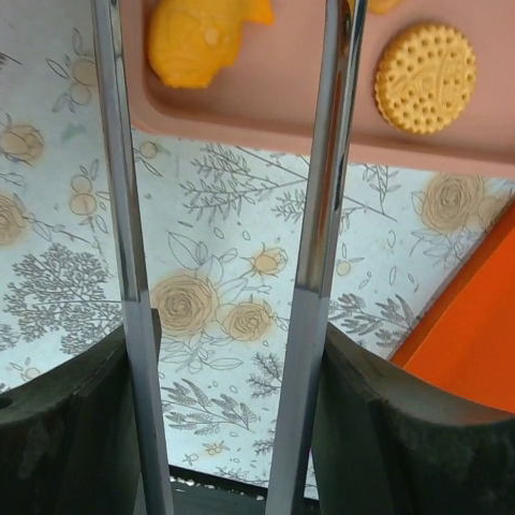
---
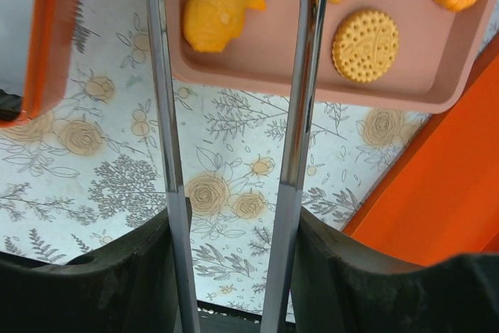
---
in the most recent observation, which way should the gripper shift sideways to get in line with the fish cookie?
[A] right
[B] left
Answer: [A]
